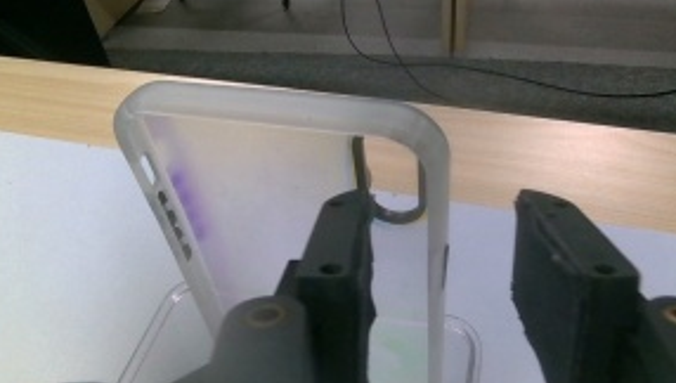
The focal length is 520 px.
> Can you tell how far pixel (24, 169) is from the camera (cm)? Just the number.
33.4
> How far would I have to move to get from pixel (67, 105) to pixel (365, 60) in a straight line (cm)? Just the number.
123.7
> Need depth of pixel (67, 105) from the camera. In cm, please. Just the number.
41.5
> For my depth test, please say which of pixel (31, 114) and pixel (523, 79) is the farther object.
pixel (523, 79)
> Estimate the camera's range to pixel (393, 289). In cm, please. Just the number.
14.1
